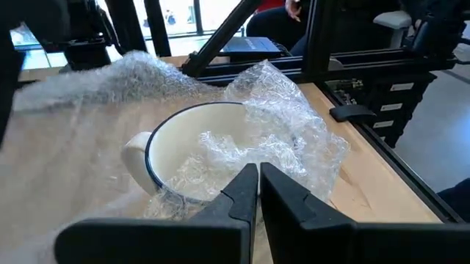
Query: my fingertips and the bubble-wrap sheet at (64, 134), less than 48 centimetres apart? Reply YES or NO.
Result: YES.
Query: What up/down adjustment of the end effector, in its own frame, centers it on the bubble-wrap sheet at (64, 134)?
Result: 5.0 centimetres down.
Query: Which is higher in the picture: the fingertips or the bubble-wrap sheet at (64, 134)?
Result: The bubble-wrap sheet at (64, 134).
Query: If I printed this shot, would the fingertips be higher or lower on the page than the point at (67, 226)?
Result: Higher.
